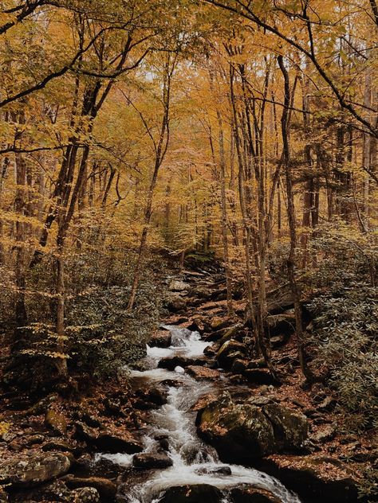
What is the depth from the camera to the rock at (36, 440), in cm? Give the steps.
Edges: (26, 441), (45, 438)
Physical span parallel to the image plane ≈ 36.5 cm
Span in pixels = √((45 − 26)² + (441 − 438)²) = 19 px
Focal length ≈ 320 px
Depth = focal length × physical span ÷ span in pixels = 320 × 36.5 ÷ 19 = 614.7 cm
